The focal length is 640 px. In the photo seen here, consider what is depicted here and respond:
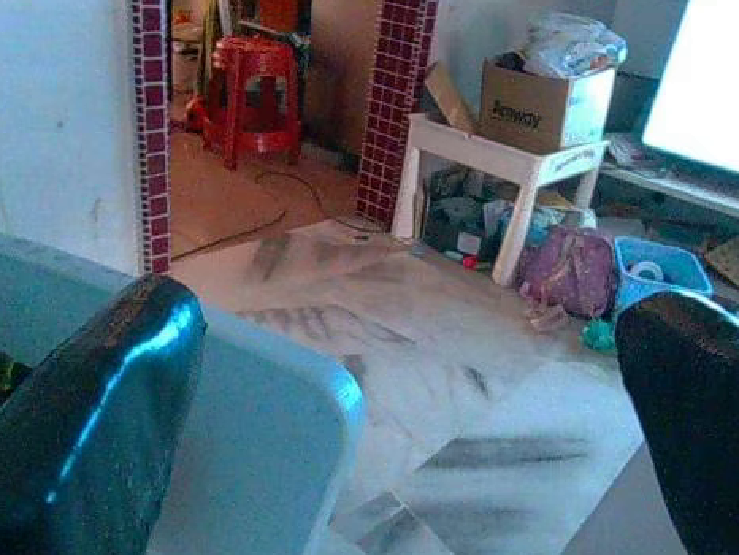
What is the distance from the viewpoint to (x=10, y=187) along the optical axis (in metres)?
1.145

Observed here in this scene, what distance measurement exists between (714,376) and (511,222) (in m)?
1.696

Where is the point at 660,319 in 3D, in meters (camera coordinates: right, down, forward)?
(0.041, 0.006, 0.092)

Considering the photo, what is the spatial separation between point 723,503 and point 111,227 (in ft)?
4.509

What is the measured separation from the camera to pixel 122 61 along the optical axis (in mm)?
1201

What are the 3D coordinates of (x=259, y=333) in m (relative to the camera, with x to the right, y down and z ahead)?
(-0.067, 0.034, 0.388)

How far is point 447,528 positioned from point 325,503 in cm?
71.8

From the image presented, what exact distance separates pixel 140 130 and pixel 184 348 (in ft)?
4.236

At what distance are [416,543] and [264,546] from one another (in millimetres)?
665

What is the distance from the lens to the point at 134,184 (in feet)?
4.318

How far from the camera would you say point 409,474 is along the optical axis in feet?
3.637

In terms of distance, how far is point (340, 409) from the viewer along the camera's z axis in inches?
14.10

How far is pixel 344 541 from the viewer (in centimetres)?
97.7

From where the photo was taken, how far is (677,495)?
0.277 ft

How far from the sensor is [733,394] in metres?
0.074

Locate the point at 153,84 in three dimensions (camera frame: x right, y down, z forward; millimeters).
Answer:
(-422, -375, 1249)

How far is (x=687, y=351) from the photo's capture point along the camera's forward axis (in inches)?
3.27

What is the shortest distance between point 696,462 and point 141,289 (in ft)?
0.259
